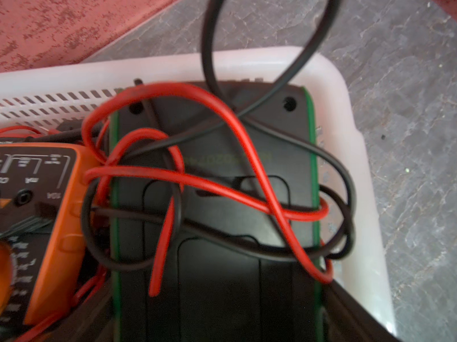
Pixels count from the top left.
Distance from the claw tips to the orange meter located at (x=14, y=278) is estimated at 10.0cm.
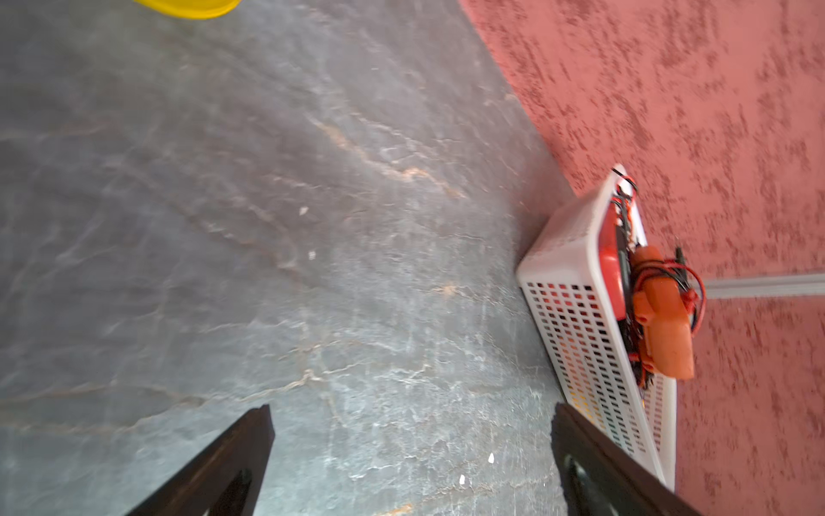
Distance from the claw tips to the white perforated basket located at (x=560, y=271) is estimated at 28.1cm.
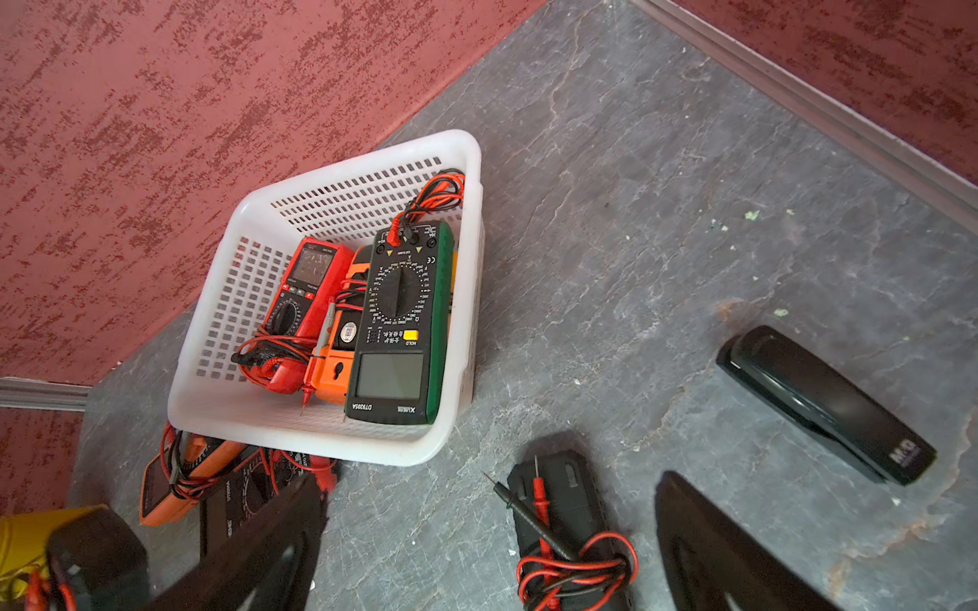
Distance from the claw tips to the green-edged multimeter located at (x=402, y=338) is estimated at 20.9cm.
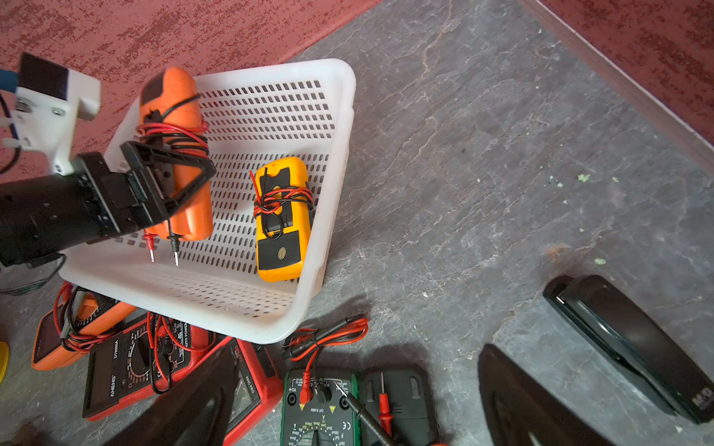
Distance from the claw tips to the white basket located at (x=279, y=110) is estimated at 30.2cm.
